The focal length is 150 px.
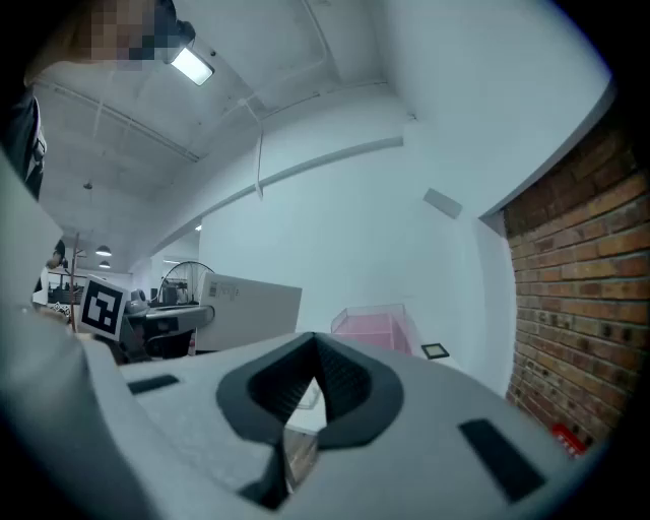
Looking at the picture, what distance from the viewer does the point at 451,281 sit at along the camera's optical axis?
0.707 m

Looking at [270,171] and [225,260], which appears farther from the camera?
[225,260]

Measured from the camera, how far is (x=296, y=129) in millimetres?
1166

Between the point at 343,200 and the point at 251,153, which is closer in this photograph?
the point at 343,200

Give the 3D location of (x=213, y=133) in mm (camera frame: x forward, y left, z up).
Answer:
(1499, 1517, 1772)

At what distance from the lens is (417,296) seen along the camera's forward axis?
0.765 m

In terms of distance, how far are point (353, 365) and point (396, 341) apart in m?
0.887

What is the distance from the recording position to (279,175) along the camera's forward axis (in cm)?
116.8

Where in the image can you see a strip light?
[191, 65]

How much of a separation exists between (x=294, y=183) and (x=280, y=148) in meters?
0.426

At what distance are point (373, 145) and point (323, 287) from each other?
106.5 cm

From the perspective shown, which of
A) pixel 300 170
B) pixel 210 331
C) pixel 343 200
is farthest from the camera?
pixel 300 170

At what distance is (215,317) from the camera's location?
0.706ft

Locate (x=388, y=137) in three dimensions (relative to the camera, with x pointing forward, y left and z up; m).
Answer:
(0.860, -0.464, 0.865)

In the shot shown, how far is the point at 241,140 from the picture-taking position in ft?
4.826

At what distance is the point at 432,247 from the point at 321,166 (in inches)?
38.02

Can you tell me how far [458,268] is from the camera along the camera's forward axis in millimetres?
700

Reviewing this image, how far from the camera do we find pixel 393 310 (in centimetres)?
75.2
